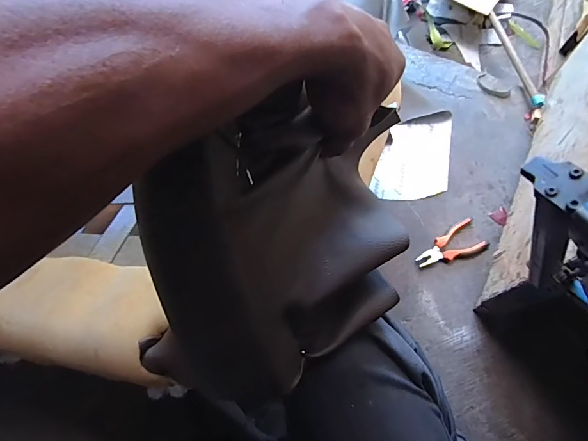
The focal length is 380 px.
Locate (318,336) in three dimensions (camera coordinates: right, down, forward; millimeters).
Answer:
(23, 100, 328)

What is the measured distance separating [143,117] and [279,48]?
0.214 ft

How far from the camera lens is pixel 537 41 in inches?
44.44

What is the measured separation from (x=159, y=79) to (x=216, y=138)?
0.248ft

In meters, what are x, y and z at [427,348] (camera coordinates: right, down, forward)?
(0.269, 0.256, 0.745)

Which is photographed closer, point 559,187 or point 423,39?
point 559,187

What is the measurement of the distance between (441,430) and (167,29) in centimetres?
43.7

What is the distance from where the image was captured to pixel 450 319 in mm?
759

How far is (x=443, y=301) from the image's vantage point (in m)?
0.772

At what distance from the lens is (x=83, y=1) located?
113mm

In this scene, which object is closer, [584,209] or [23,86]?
[23,86]

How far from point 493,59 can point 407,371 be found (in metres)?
1.084

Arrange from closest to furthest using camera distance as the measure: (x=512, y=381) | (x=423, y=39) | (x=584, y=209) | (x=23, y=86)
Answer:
1. (x=23, y=86)
2. (x=584, y=209)
3. (x=512, y=381)
4. (x=423, y=39)

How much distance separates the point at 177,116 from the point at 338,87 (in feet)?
0.360

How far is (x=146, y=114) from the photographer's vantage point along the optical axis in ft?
0.414

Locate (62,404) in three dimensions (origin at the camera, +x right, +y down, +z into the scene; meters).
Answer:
(-0.415, 0.333, 0.708)

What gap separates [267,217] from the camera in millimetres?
255

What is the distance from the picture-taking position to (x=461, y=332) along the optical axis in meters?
0.749

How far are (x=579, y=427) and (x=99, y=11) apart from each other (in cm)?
89.6

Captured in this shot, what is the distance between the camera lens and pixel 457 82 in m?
0.947

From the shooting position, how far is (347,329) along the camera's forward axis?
33.4 centimetres

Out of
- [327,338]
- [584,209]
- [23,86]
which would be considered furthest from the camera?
[327,338]

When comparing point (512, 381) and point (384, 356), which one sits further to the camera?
point (512, 381)
